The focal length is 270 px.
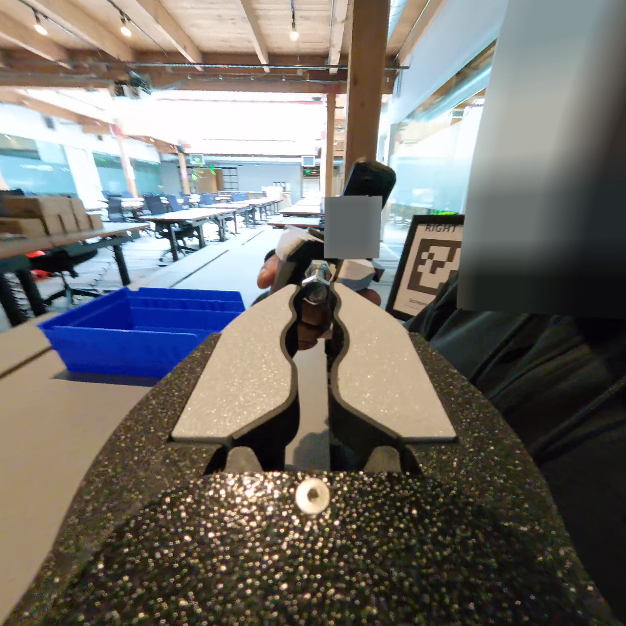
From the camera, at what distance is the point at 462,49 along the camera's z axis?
2.807m

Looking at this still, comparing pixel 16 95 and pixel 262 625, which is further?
pixel 16 95

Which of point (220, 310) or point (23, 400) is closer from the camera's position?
point (23, 400)

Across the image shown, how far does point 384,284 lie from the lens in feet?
11.651

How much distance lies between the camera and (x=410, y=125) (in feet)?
14.903

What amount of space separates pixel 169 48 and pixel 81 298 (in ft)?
15.860

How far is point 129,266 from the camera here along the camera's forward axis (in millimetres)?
4165

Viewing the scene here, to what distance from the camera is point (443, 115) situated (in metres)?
3.414

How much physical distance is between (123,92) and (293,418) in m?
6.967

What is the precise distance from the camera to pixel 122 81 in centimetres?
474.2

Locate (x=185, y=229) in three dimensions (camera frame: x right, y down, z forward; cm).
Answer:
(-209.5, -138.2, 451.4)

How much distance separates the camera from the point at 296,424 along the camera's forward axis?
7.8 cm

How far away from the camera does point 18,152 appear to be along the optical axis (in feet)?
16.073

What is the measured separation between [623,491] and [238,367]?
20.8cm

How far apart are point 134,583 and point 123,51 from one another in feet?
23.594

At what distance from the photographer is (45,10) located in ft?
11.343

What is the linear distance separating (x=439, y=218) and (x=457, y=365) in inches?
23.34

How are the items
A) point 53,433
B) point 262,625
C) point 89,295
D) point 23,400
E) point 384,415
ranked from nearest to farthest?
point 262,625 < point 384,415 < point 53,433 < point 23,400 < point 89,295

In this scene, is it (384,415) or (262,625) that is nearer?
(262,625)

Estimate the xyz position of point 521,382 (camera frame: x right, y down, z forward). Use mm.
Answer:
(166, 55, 215)

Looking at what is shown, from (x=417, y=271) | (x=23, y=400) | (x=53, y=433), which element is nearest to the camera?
(x=53, y=433)

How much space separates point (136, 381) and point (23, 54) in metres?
7.697

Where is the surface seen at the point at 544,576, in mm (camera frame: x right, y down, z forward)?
(36, 41, 42)
